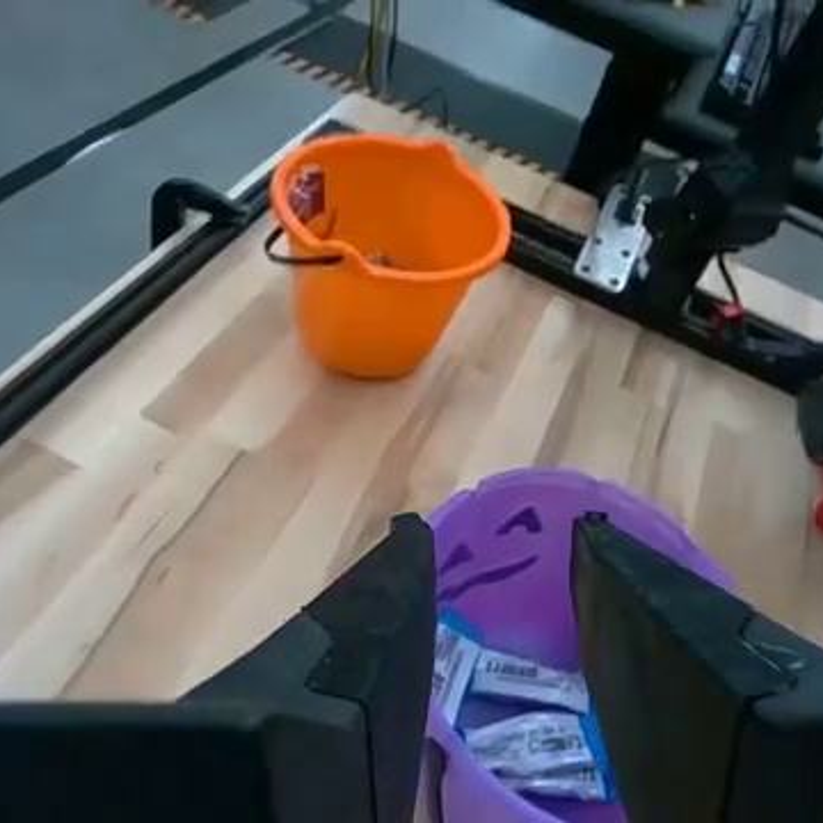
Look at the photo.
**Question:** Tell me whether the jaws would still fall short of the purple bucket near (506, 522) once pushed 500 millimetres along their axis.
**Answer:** no

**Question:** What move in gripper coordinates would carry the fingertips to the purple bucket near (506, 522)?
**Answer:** right by 27 millimetres, down by 140 millimetres, forward by 272 millimetres

